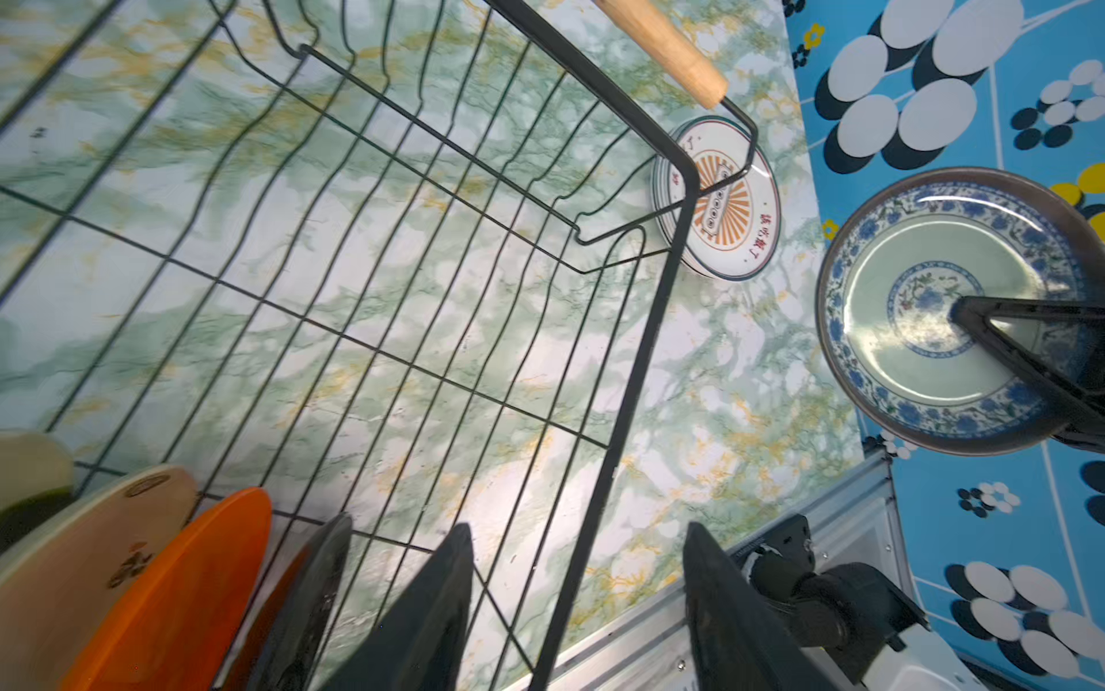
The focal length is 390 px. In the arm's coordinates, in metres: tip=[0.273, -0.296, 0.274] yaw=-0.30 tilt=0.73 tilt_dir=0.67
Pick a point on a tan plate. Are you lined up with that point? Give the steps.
Tan plate: at (132, 509)
Where the gripper would land if lowered straight down: (432, 421)
Offset right in the image ~ -0.158 m
Offset up in the image ~ -0.030 m
Image right, in the arm's axes = (cos(yaw), sin(yaw)) = (cos(-0.30), sin(-0.30)) = (0.955, -0.296)
Image up, in the arm's axes = (-sin(yaw), cos(yaw)) = (0.296, 0.955)
Move = offset right * image right + offset up * image up = -0.158 * (0.955, -0.296) + (-0.030) * (0.296, 0.955) = (-0.160, 0.018) m
Target = tip + move = (0.273, -0.296) + (-0.160, 0.018) = (0.113, -0.278) m
Length of the move = sqrt((-0.160)**2 + 0.018**2) = 0.161 m
Lined up (within 0.02 m)? 0.161 >= 0.02, so no
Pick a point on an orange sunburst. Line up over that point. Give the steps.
Orange sunburst: at (723, 212)
Where the gripper would land if lowered straight down: (432, 421)
Offset right in the image ~ 0.309 m
Offset up in the image ~ 0.211 m
Image right, in the arm's axes = (cos(yaw), sin(yaw)) = (cos(-0.30), sin(-0.30)) = (0.955, -0.296)
Image up, in the arm's axes = (-sin(yaw), cos(yaw)) = (0.296, 0.955)
Move = offset right * image right + offset up * image up = 0.309 * (0.955, -0.296) + 0.211 * (0.296, 0.955) = (0.358, 0.110) m
Target = tip + move = (0.273, -0.296) + (0.358, 0.110) = (0.631, -0.186) m
Length of the move = sqrt(0.358**2 + 0.110**2) = 0.375 m
Lined up to begin with (within 0.02 m)? 0.375 >= 0.02, so no
